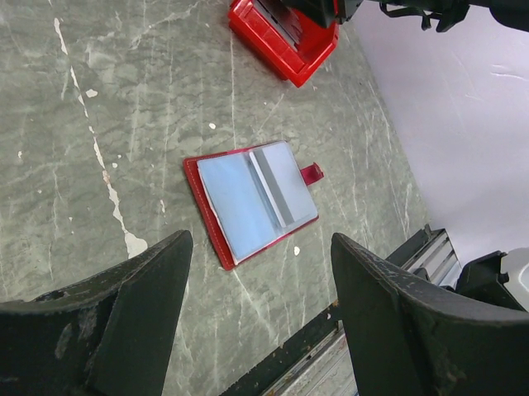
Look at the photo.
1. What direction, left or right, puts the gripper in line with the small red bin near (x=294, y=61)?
right
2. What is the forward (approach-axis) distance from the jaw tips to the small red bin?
30.4 centimeters
